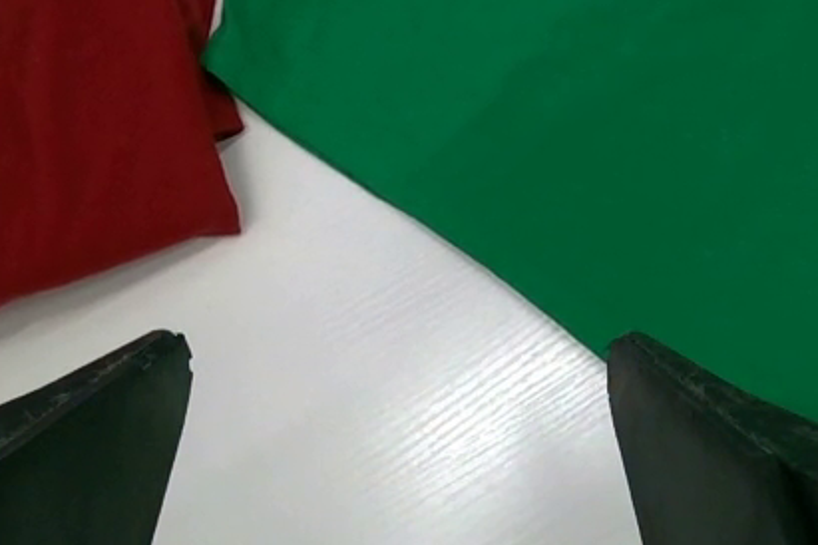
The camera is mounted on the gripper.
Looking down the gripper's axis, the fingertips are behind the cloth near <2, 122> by 20 centimeters.
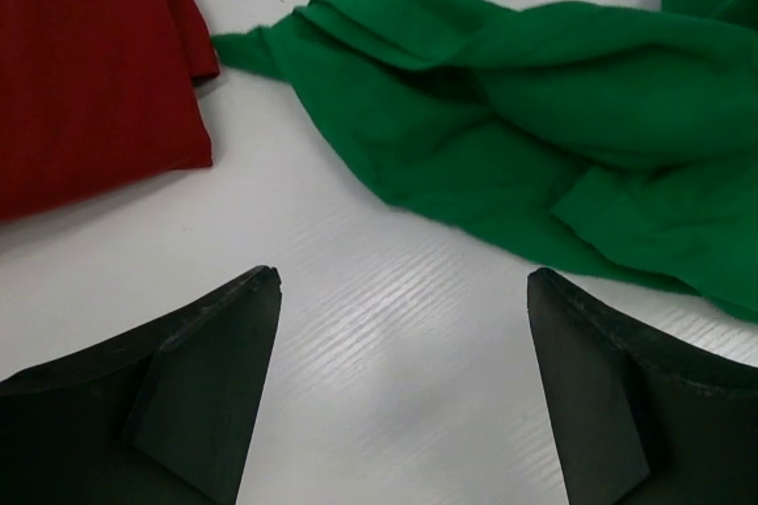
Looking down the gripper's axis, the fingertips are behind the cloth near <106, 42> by 17 centimeters.
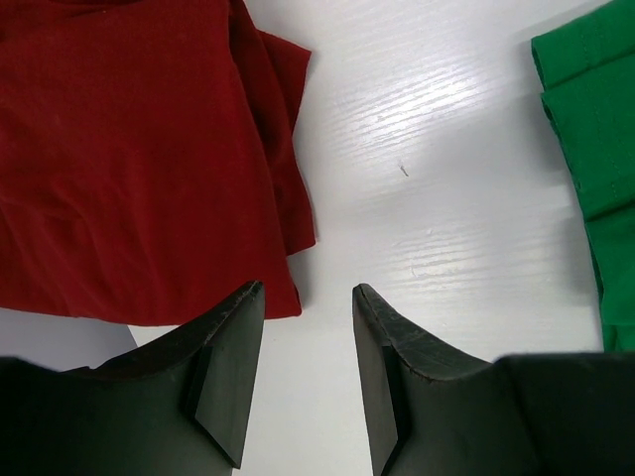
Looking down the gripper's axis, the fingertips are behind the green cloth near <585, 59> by 7 centimeters.
